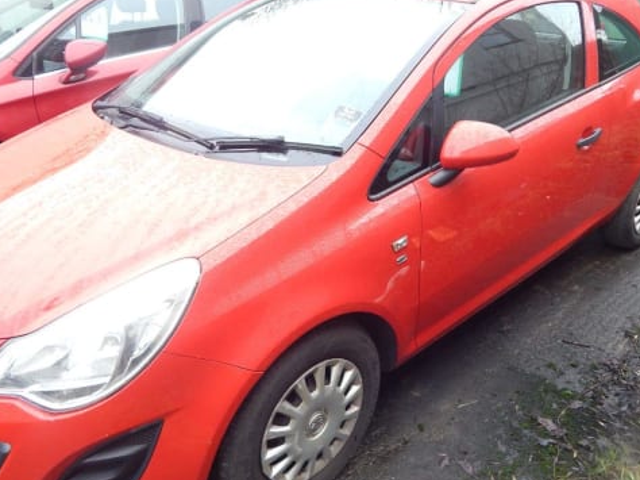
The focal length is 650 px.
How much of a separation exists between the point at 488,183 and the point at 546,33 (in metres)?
0.92

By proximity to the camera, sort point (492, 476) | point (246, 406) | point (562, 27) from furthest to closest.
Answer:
point (562, 27)
point (492, 476)
point (246, 406)

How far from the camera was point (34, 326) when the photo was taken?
5.59 feet

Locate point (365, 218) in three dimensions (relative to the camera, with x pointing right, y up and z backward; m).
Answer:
(0.15, 0.07, -2.08)

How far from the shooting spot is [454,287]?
2490mm

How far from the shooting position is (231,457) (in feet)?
6.26

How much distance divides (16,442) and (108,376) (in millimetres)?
278

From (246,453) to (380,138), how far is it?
1066mm

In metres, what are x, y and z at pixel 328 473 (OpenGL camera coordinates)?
(0.03, -0.79, -2.24)

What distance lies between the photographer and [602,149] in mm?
3076

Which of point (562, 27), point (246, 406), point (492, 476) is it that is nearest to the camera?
point (246, 406)

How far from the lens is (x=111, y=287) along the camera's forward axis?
1.75 metres

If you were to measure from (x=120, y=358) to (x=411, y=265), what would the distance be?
1012 millimetres

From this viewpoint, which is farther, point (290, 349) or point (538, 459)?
point (538, 459)

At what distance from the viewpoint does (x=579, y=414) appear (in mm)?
2584

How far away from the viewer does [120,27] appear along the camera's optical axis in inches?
174

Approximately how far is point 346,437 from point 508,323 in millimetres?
1287

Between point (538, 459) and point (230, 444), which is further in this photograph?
point (538, 459)

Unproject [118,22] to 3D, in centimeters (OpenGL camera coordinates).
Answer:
(-139, 150, -440)

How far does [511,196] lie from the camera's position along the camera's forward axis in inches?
102

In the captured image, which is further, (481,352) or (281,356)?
(481,352)

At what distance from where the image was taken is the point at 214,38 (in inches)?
116

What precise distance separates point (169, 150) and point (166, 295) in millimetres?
742
